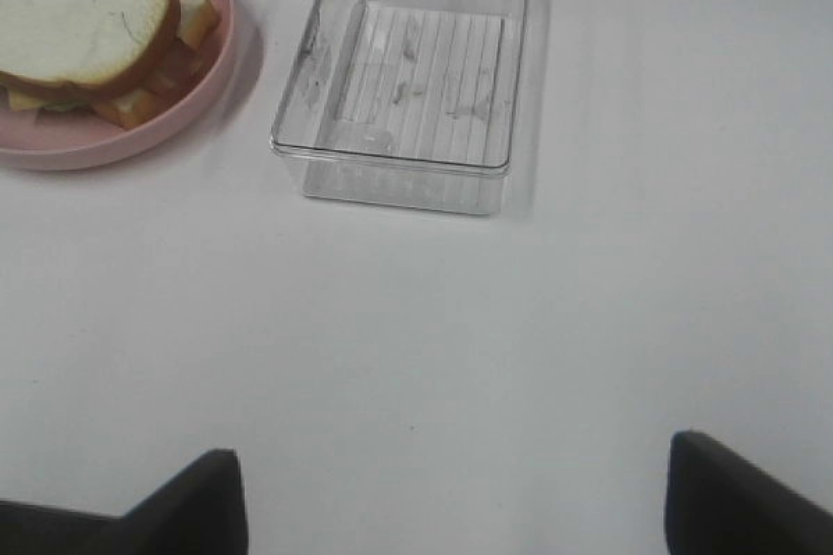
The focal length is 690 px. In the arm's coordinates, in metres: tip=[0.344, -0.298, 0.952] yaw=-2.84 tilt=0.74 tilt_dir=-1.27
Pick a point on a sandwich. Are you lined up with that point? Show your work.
Sandwich: at (121, 59)
Where the gripper would land if it went straight down: (431, 550)
Offset right in the picture ≈ -0.182 m
Offset up in the picture ≈ 0.272 m
Picture right, in the arm's axes = (cos(yaw), sin(yaw)) = (cos(-2.84), sin(-2.84)) = (-0.955, -0.297)
Picture up, in the arm's axes = (-sin(yaw), cos(yaw)) = (0.297, -0.955)
Move = offset right × picture right + offset up × picture up = -0.182 × (-0.955, -0.297) + 0.272 × (0.297, -0.955) = (0.255, -0.206) m
New position = tip + move = (0.344, -0.298) + (0.255, -0.206) = (0.599, -0.504) m
Length of the move = √(0.255² + (-0.206)²) = 0.328 m
Lined up (within 0.02 m)? 0.328 ≥ 0.02, so no
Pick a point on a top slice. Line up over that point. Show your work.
Top slice: at (66, 49)
Where the gripper would land if it went straight down: (431, 550)
Offset right in the picture ≈ -0.214 m
Offset up in the picture ≈ 0.276 m
Picture right, in the arm's axes = (cos(yaw), sin(yaw)) = (cos(-2.84), sin(-2.84)) = (-0.955, -0.297)
Picture up, in the arm's axes = (-sin(yaw), cos(yaw)) = (0.297, -0.955)
Move = offset right × picture right + offset up × picture up = -0.214 × (-0.955, -0.297) + 0.276 × (0.297, -0.955) = (0.286, -0.200) m
New position = tip + move = (0.344, -0.298) + (0.286, -0.200) = (0.630, -0.498) m
Length of the move = √(0.286² + (-0.200)²) = 0.349 m
Lined up already (within 0.02 m)? 0.349 ≥ 0.02, so no
